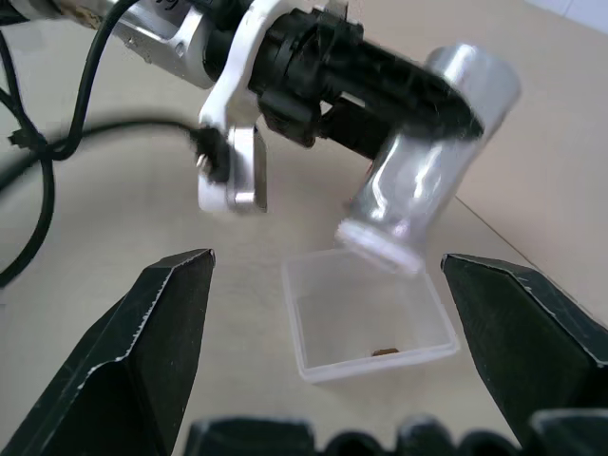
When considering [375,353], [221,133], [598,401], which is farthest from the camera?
[375,353]

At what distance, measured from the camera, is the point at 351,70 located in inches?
6.34

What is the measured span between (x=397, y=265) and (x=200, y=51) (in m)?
0.15

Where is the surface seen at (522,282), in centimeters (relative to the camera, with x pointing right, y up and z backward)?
(4.4, -1.1, -7.1)

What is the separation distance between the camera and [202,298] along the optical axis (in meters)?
0.09

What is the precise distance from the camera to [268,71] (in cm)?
17.3

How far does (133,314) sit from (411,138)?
0.14m

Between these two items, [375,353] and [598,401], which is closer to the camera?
[598,401]

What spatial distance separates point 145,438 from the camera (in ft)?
0.21

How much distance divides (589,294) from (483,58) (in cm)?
20.7

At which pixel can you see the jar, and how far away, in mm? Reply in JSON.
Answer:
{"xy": [429, 162], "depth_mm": 167}

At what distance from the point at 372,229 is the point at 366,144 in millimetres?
53

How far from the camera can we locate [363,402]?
0.714 feet

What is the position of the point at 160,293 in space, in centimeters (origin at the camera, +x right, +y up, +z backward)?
(-2.6, -1.2, -6.8)

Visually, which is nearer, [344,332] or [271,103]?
[271,103]

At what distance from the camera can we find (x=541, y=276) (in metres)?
0.07

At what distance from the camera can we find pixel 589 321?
0.06 metres

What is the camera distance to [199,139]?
160 mm
